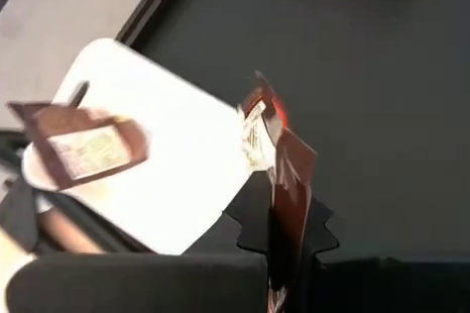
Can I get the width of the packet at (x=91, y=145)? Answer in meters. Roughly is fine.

0.10

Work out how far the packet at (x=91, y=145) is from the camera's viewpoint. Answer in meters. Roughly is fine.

0.27

